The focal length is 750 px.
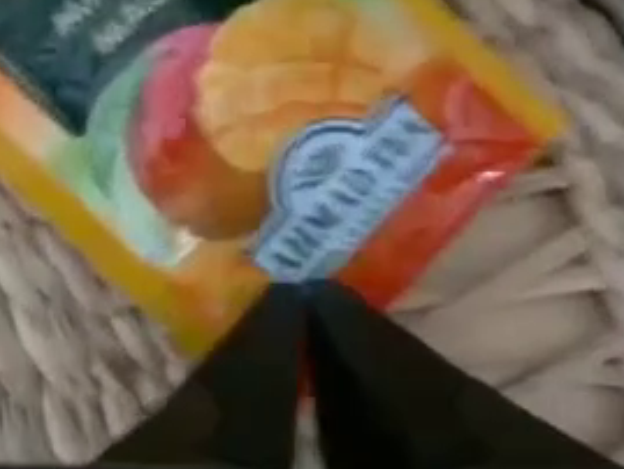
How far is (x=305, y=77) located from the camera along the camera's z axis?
10.8 cm

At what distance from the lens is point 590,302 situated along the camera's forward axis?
4.59 inches

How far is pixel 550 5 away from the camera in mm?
124

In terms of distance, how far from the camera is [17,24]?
10.8cm

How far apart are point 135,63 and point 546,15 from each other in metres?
0.07

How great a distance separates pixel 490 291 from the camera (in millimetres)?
114

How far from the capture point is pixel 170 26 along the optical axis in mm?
107

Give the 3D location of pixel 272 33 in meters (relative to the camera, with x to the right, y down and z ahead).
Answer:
(-0.006, -0.029, 0.108)

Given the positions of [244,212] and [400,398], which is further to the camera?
[244,212]

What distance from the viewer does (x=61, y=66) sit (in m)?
0.11

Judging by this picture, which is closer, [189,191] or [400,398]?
[400,398]

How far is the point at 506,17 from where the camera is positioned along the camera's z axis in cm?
12.1

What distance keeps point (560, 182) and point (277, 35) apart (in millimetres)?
48

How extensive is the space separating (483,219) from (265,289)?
0.03 meters

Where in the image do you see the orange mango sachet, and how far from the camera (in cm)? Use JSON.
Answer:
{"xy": [247, 147], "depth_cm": 10.7}

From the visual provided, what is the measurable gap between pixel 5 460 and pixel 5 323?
0.75 inches

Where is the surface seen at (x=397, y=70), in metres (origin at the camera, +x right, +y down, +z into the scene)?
(0.012, -0.024, 0.111)

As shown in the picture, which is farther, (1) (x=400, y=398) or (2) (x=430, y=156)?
(2) (x=430, y=156)
